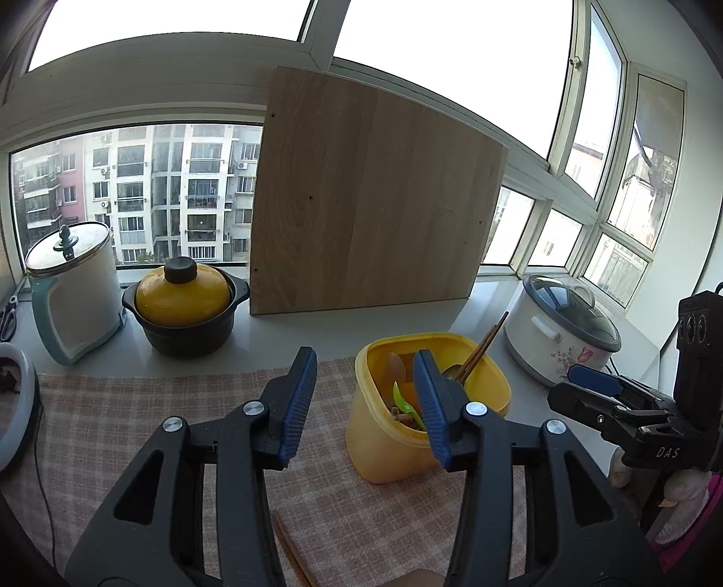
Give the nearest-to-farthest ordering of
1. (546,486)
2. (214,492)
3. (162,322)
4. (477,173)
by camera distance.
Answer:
(546,486)
(214,492)
(162,322)
(477,173)

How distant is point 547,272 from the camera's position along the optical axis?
45.49 inches

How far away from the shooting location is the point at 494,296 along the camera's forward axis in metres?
0.772

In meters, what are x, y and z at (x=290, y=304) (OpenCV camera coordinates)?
(-0.129, 0.034, 0.483)

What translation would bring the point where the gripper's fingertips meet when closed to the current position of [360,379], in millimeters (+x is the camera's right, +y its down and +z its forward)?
(-2, 43, 90)

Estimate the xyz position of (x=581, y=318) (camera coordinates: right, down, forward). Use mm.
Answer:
(440, 68, 430)

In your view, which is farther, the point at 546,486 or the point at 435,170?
the point at 435,170

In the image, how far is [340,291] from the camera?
1.707ft

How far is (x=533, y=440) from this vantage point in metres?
0.065

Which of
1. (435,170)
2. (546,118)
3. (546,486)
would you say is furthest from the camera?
(546,118)

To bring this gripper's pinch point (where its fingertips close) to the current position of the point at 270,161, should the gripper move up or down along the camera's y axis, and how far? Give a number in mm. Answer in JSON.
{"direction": "up", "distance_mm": 216}

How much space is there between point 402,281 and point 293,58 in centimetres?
47.5

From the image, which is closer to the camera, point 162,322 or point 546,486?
point 546,486

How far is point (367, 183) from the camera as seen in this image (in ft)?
1.474

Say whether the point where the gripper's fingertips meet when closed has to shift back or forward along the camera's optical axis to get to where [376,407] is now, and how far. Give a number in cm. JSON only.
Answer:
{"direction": "forward", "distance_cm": 6.5}

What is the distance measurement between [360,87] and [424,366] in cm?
43.6

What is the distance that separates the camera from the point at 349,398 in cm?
35.7

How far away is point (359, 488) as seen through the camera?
0.800 feet

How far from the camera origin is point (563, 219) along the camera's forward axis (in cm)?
107.9

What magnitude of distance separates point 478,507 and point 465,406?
0.038 m

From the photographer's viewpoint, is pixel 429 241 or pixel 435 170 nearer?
pixel 435 170

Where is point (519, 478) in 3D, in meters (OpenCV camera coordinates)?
(0.213, 0.263, 0.265)

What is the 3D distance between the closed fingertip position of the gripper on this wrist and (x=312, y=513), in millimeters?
216

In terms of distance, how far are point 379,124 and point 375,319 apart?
0.358 metres

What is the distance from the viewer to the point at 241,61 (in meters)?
0.288

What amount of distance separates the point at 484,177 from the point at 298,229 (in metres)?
0.435

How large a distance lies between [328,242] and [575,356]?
1.610 ft
